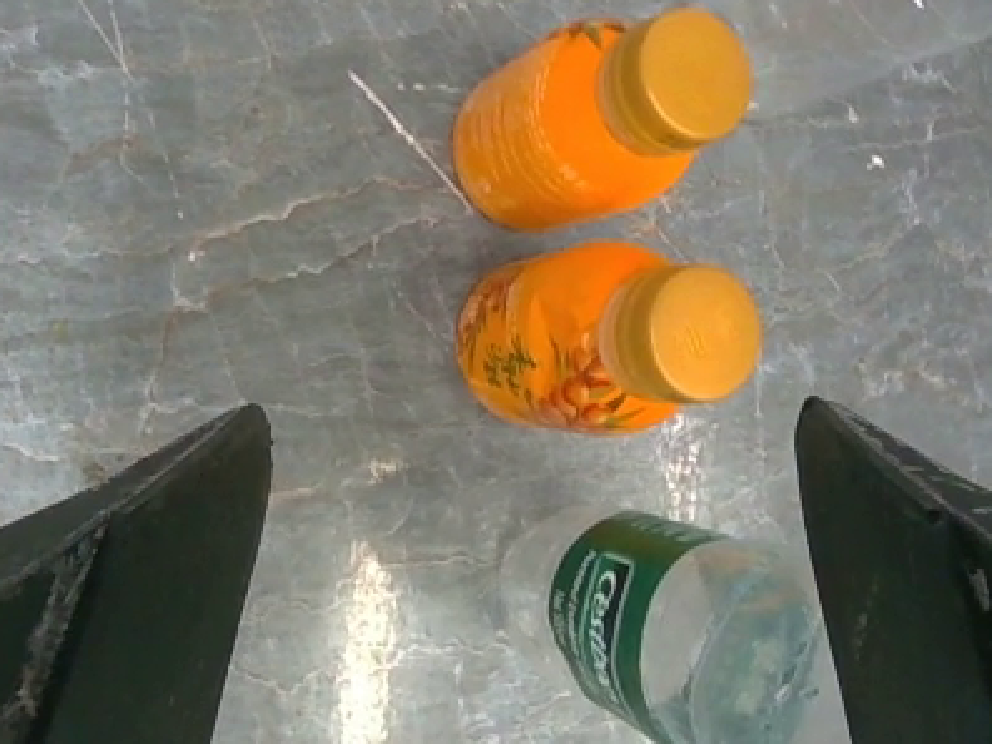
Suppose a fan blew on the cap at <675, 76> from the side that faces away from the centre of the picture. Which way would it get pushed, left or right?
left

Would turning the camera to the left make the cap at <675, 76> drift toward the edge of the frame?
yes

